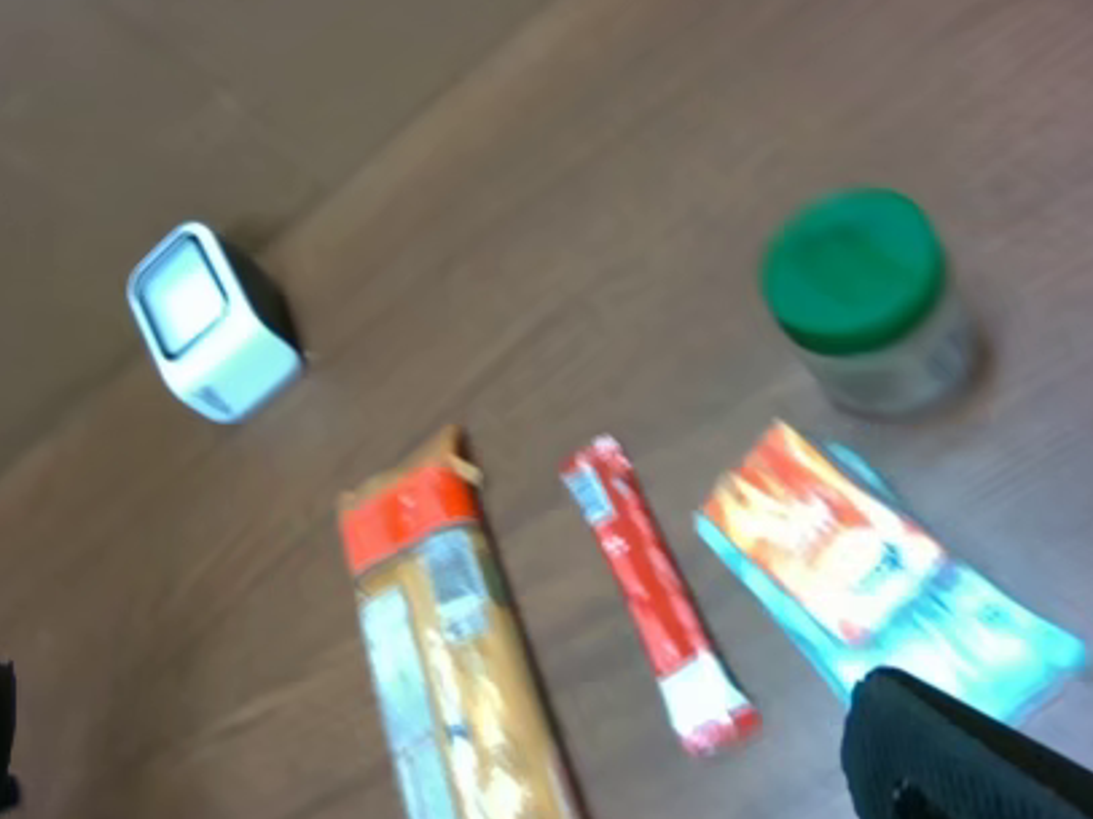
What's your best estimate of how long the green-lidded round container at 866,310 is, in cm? Approx. 10.1 cm
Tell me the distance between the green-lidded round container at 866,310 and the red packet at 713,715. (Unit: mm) Approx. 177 mm
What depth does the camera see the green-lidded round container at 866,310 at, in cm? Approx. 32.1 cm
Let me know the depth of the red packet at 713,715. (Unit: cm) Approx. 36.5 cm
